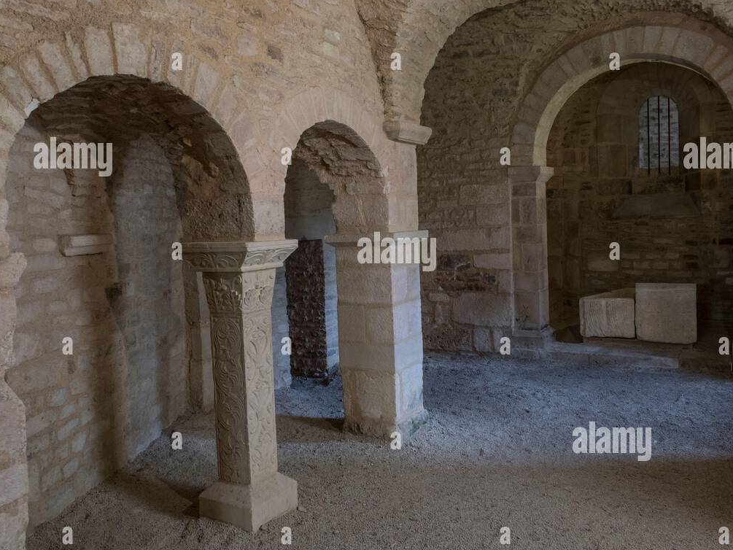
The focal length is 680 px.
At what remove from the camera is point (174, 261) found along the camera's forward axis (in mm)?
5371

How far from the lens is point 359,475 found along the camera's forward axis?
14.0 ft

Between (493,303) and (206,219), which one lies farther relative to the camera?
(493,303)

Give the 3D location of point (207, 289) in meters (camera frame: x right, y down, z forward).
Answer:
(-0.85, 0.08, 3.70)

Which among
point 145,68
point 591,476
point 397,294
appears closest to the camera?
point 145,68

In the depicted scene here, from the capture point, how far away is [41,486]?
149 inches

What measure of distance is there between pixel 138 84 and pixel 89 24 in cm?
37

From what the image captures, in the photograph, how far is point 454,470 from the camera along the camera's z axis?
14.1ft

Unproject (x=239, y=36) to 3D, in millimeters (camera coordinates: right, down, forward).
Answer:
(-634, -1197, 3475)

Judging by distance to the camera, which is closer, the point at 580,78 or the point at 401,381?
the point at 401,381

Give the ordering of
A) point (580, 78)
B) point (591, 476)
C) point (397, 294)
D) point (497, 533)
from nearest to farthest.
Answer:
point (497, 533) → point (591, 476) → point (397, 294) → point (580, 78)

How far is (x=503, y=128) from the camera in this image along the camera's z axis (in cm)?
723

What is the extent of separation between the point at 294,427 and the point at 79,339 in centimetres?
176

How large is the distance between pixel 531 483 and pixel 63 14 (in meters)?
3.38

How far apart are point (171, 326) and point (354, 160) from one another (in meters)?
1.96

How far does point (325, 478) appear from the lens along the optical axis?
4234 millimetres

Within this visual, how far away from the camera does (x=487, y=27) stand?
22.3 ft

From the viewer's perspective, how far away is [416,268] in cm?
517

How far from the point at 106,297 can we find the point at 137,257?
46cm

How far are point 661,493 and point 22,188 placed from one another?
387cm

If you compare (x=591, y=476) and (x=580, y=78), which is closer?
(x=591, y=476)

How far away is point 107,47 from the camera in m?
2.72

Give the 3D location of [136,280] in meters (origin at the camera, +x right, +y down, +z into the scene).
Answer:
(-1.59, 0.04, 4.79)
